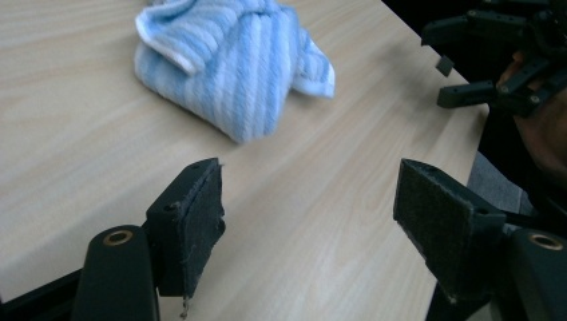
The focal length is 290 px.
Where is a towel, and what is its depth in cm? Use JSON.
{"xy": [230, 56], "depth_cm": 16.7}
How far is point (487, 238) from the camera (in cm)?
6.7
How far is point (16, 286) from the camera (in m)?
0.115
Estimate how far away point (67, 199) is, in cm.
13.6
